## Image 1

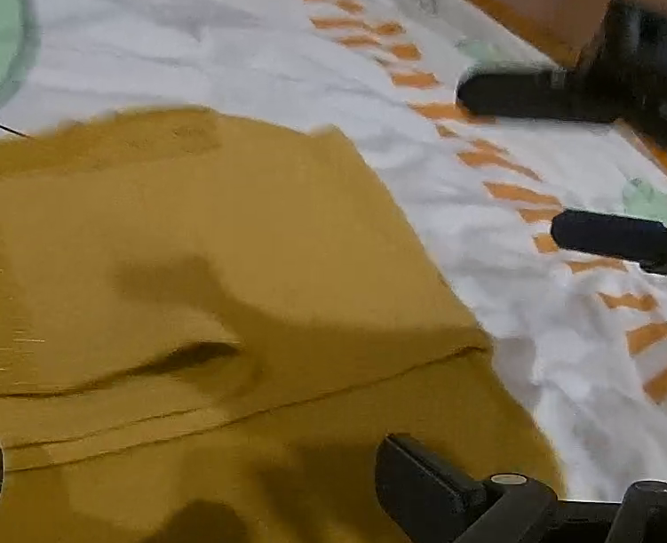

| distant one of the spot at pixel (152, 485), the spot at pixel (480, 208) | spot at pixel (480, 208) |
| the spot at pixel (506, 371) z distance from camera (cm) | 27.1 |
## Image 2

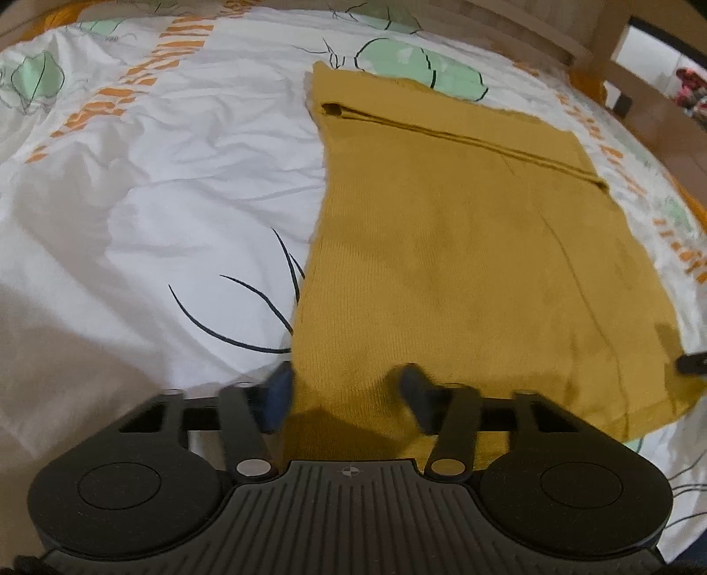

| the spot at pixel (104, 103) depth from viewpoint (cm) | 24.5 |
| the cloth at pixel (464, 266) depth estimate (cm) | 18.6 |
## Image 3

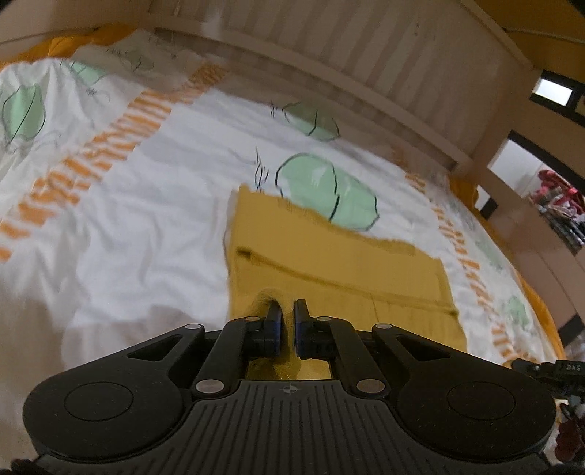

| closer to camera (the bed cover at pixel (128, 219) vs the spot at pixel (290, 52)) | bed cover at pixel (128, 219) |
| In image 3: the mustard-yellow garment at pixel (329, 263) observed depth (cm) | 37.2 |
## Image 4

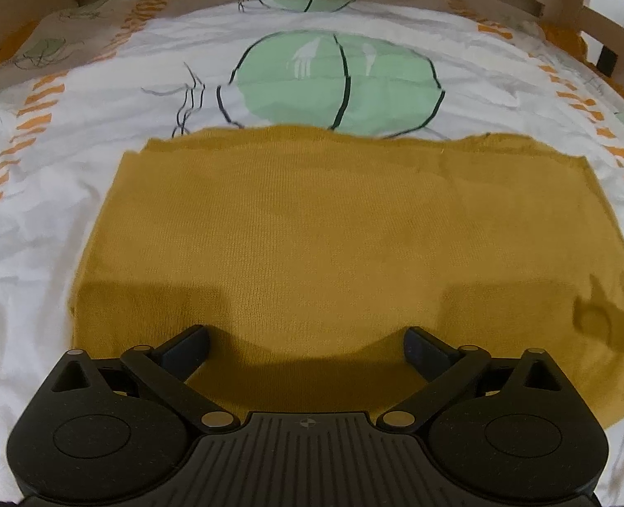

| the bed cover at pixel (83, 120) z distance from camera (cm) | 26.1 |
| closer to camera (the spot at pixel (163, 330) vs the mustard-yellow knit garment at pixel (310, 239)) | spot at pixel (163, 330) |
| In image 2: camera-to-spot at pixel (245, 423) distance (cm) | 7.8 |
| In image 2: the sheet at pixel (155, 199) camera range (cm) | 17.1 |
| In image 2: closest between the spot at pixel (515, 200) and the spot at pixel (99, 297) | spot at pixel (99, 297) |
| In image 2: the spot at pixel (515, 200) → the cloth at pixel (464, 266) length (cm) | 12.0 |
